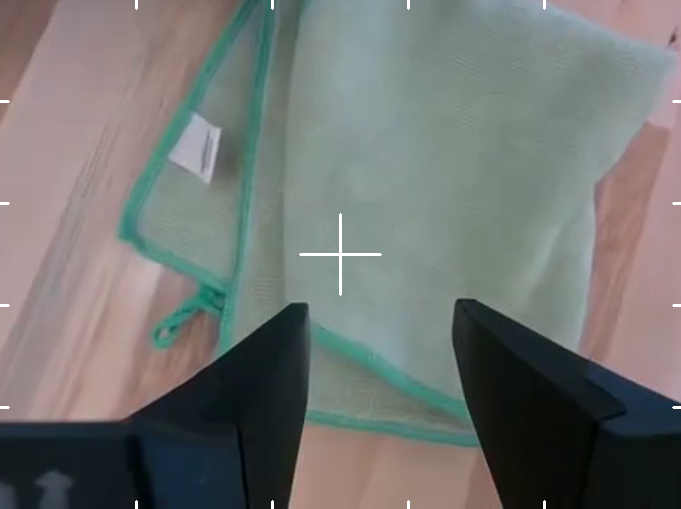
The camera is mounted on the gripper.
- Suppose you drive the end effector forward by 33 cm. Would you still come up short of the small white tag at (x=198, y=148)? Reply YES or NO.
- NO.
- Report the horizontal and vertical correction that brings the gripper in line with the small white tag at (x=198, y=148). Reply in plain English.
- Centering the claw on the small white tag at (x=198, y=148) means moving it 7.4 cm to the left and 1.4 cm up.
